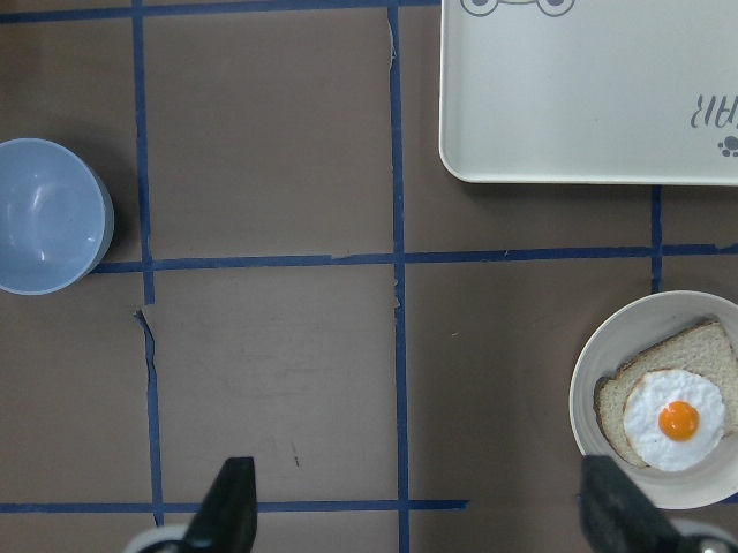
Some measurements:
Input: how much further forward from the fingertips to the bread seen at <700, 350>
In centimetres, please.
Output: 31.8 cm.
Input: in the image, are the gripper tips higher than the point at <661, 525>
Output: Yes.
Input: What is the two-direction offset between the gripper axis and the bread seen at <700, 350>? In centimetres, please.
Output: Right: 28.5 cm / down: 4.2 cm.
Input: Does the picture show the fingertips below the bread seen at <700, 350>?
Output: Yes.
